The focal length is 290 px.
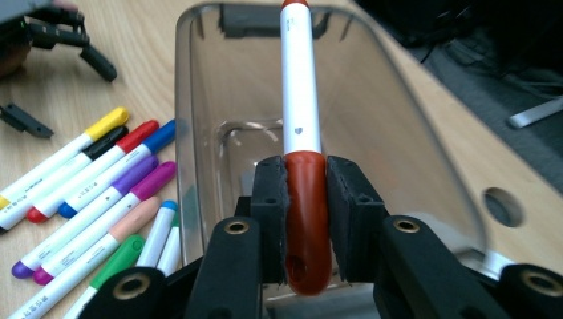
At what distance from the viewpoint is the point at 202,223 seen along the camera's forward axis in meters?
0.139

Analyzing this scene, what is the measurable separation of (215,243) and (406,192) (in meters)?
0.189

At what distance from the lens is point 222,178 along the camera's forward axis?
0.293m

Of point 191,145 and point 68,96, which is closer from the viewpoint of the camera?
point 191,145

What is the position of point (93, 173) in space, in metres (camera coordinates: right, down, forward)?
(-0.170, 0.012, 0.260)

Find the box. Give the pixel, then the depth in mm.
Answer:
(193, 100), 177 mm

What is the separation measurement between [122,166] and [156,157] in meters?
0.030

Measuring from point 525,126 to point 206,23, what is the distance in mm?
1745

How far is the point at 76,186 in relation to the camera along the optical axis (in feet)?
0.826

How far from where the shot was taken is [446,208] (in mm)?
180

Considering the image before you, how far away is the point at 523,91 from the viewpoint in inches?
62.50

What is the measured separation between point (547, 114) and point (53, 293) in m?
1.995

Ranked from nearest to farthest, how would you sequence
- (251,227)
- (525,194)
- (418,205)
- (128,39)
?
(251,227)
(418,205)
(525,194)
(128,39)

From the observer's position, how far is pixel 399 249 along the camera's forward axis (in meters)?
0.063

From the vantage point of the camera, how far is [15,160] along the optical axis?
0.885ft

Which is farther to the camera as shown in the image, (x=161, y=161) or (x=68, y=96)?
(x=68, y=96)

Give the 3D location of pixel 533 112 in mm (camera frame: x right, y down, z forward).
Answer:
(1280, -245, 1448)

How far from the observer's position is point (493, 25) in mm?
1685
